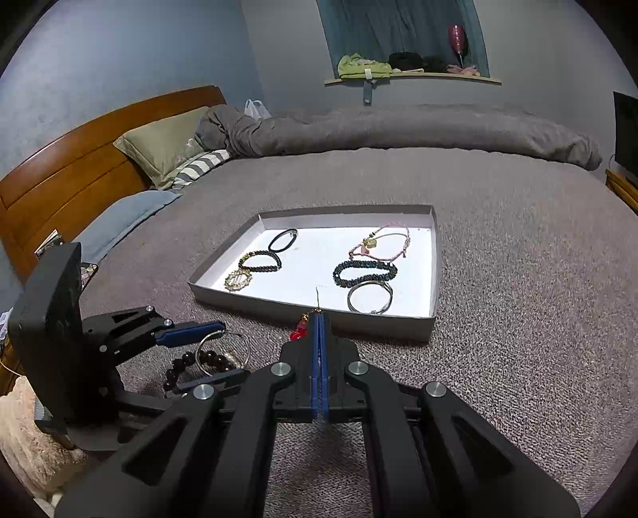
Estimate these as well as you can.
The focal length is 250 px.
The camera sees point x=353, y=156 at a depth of 68.8 cm.
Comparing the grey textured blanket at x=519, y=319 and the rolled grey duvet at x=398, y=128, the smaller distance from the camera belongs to the grey textured blanket.
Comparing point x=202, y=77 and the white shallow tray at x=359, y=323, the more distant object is point x=202, y=77.
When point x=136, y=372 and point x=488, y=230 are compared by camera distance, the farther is point x=488, y=230.
